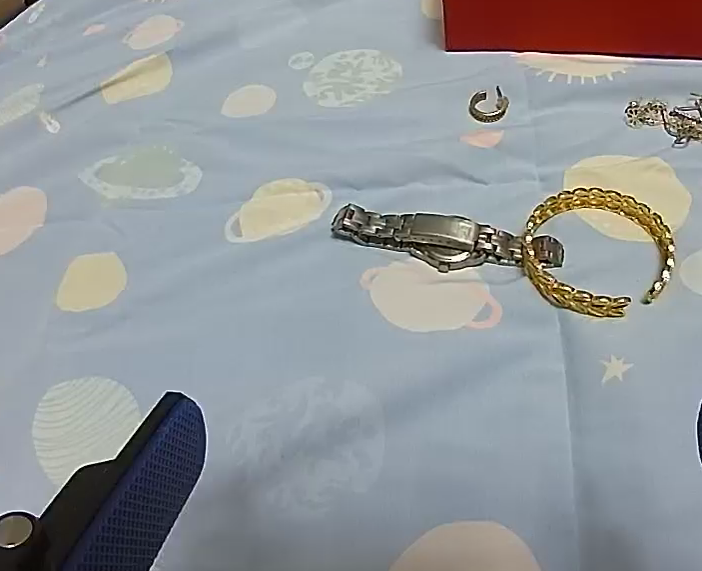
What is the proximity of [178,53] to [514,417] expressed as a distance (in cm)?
29.4

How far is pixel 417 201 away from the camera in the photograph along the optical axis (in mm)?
251

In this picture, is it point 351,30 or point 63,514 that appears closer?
point 63,514

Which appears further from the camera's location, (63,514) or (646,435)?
(646,435)

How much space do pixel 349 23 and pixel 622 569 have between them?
0.313 metres

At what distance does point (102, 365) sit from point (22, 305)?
62 millimetres

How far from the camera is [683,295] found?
0.661 feet

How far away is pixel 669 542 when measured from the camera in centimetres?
15.4

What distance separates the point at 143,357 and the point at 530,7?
0.240 metres

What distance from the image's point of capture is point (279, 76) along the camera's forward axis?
32.2cm

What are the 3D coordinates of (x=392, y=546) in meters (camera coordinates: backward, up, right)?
(-0.172, -0.077, 0.010)

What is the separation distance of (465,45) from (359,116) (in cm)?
7.1

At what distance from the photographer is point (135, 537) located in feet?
0.303

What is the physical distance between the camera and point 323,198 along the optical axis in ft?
0.854

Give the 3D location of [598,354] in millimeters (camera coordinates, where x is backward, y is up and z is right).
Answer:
(-195, -24, 82)

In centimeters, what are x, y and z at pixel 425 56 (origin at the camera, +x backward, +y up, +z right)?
(-31.0, 12.0, 3.8)

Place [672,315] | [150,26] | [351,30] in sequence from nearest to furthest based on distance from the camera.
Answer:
[672,315], [351,30], [150,26]

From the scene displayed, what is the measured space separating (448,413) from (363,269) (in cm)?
6.7

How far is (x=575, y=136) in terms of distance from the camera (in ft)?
0.845

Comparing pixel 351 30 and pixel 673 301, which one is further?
pixel 351 30

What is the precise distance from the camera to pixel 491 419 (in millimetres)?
190

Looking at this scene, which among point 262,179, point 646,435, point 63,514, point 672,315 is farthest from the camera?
point 262,179

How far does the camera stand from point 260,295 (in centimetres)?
23.5
